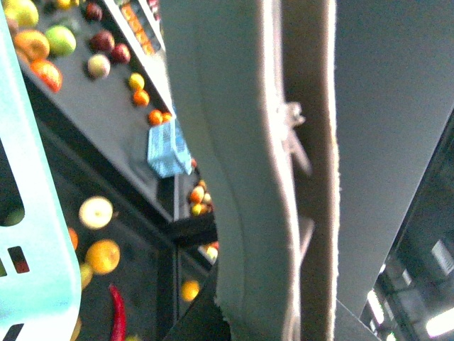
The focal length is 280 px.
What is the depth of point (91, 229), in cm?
77.9
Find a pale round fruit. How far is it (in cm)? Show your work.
Pixel: (96, 209)
Edge pixels: (83, 224), (108, 200)
Apparent span = sqrt((108 - 83)^2 + (224 - 200)^2) = 35 px
Actual span ≈ 8.6 cm
Depth = focal length * actual span / apparent span = 280 * 8.6 / 35 = 68.8 cm
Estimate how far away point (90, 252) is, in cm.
71.7
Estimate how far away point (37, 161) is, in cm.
16.7
